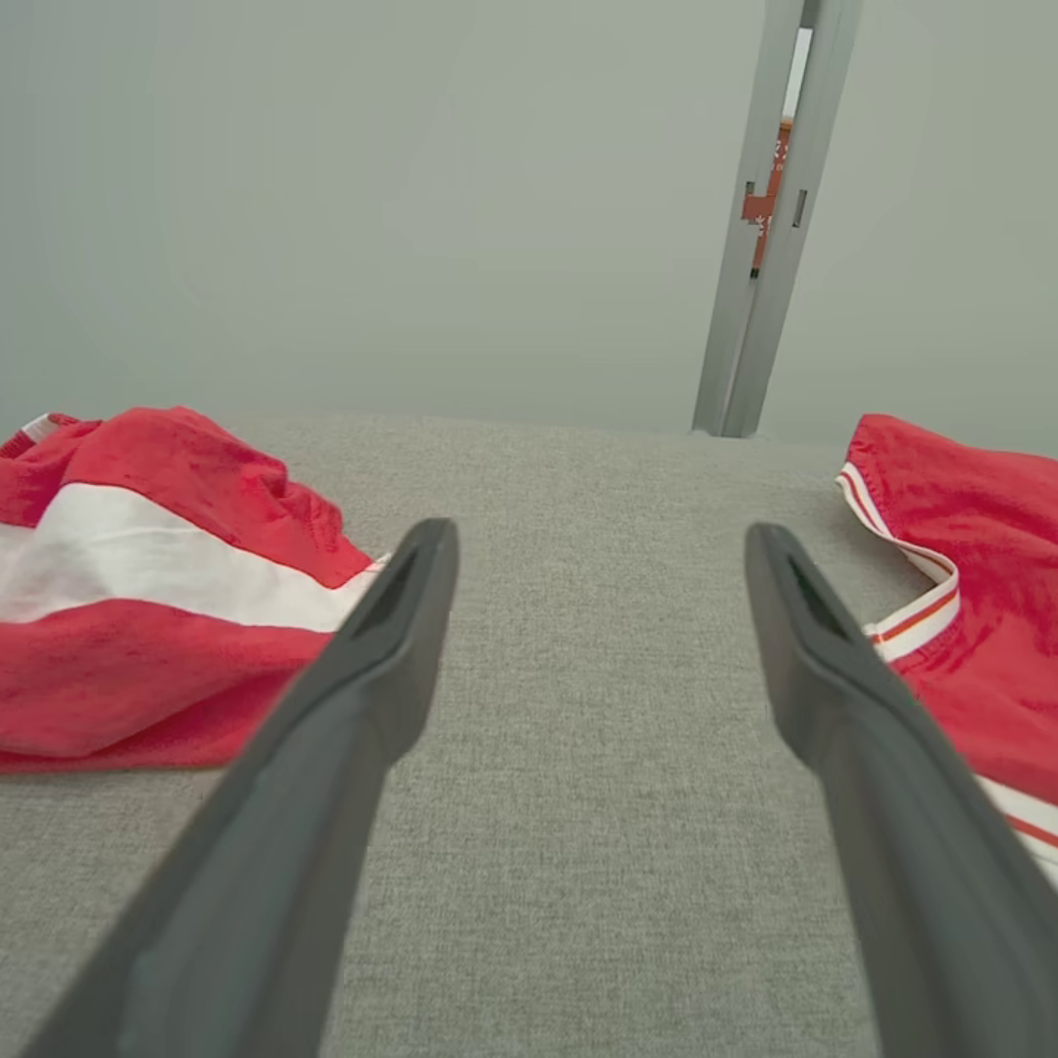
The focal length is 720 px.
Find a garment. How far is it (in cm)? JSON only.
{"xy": [125, 578], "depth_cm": 20.5}
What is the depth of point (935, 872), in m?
0.061
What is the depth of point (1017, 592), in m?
0.303
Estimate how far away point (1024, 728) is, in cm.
23.8
